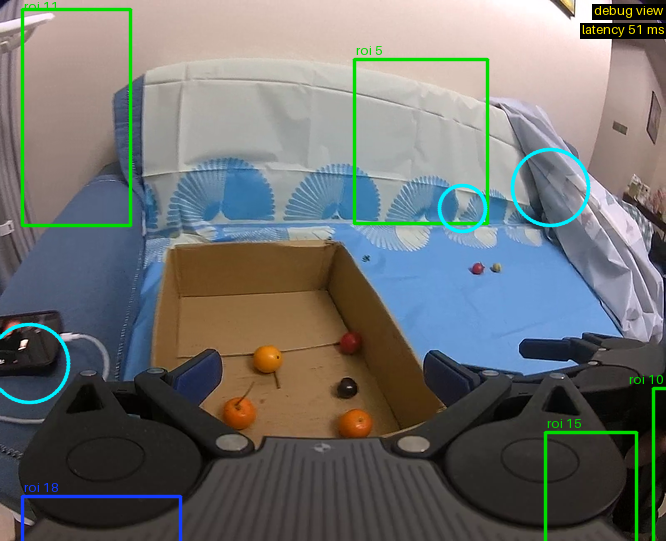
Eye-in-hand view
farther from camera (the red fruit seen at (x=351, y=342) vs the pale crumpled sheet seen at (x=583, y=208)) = The pale crumpled sheet
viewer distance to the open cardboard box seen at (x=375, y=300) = 42.3 centimetres
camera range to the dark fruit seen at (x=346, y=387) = 38.6 centimetres
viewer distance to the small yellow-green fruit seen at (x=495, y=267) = 77.4 centimetres
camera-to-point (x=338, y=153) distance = 75.5 centimetres
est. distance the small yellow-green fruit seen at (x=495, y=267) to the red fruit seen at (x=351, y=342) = 55.9 centimetres
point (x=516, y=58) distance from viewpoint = 87.6 centimetres
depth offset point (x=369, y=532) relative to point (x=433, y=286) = -64.5 centimetres
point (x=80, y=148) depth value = 63.9 centimetres
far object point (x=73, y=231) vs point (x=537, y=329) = Point (x=537, y=329)
